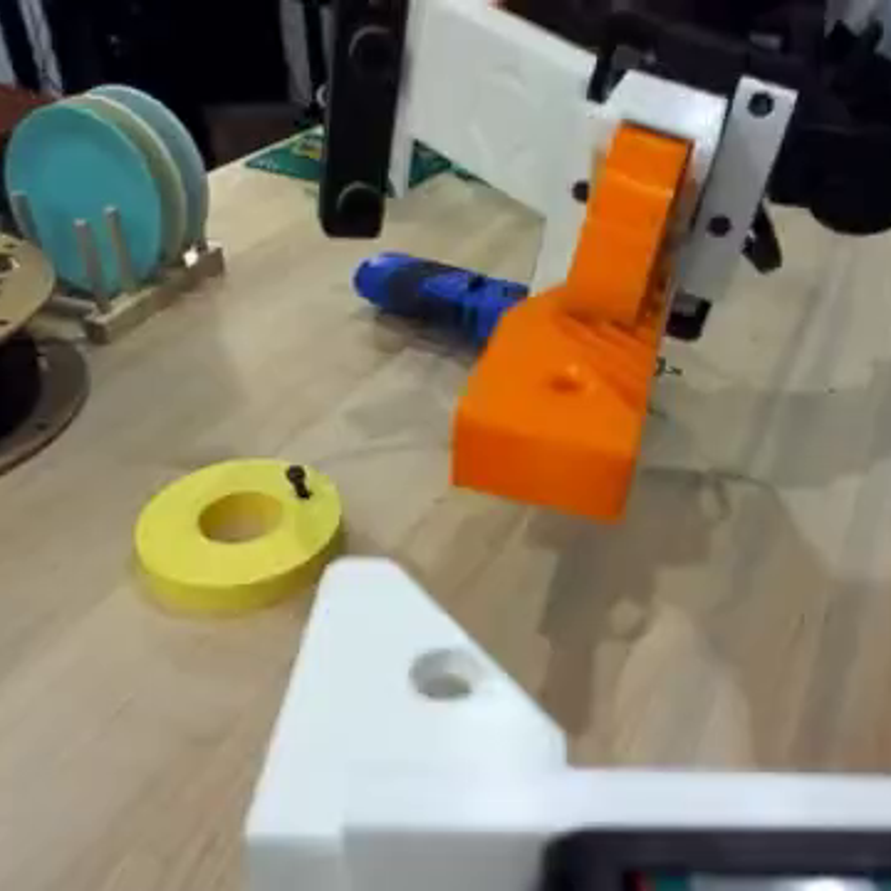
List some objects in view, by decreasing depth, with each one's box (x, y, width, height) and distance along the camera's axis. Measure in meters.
teal plate: [89, 84, 119, 166], 0.574 m
teal plate: [5, 104, 158, 191], 0.554 m
blue screwdriver: [354, 252, 173, 94], 0.543 m
yellow ring: [134, 460, 210, 154], 0.414 m

